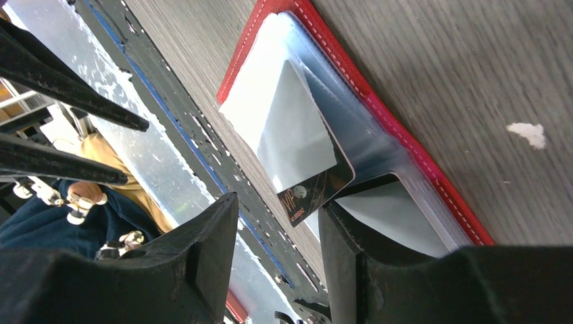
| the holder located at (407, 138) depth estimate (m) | 0.111 |
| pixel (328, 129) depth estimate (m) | 0.119 |
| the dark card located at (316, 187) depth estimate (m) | 0.135 |
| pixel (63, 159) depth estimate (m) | 0.110 |
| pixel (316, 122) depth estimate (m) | 0.121 |
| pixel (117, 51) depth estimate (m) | 0.278 |
